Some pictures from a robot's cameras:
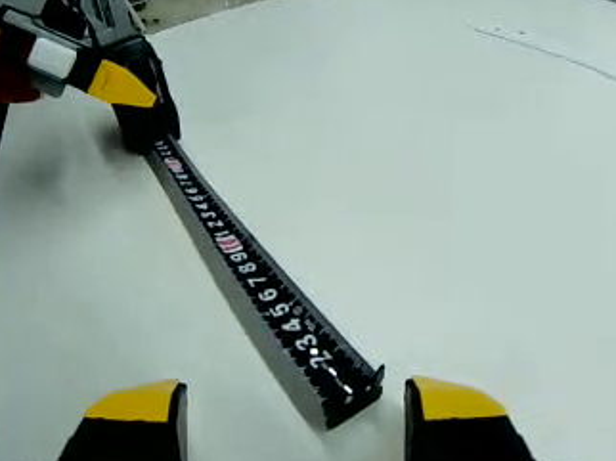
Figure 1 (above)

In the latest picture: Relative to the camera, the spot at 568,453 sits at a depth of eleven centimetres.
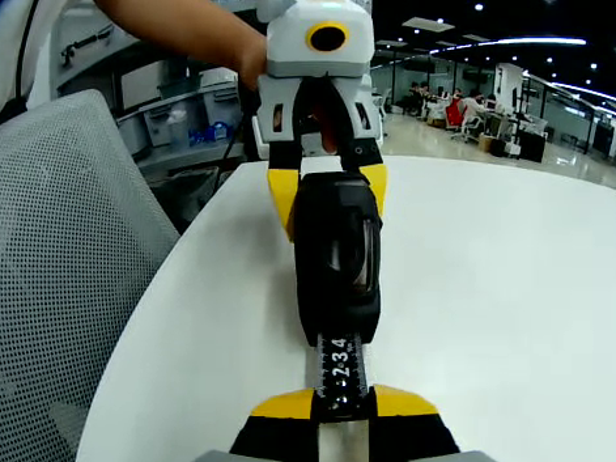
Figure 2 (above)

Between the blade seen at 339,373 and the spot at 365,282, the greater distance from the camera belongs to the spot at 365,282.
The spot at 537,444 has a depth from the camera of seven centimetres.
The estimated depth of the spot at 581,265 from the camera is nineteen centimetres.
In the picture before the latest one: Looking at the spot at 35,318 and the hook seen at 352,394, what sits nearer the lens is the hook seen at 352,394.
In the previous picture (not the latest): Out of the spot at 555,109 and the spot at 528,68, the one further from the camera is the spot at 528,68.
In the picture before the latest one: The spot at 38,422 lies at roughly fourteen centimetres from the camera.
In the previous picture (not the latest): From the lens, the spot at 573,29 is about forty-six centimetres away.
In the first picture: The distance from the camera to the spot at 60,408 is fifteen centimetres.
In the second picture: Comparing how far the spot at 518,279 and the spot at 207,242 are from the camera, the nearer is the spot at 518,279.
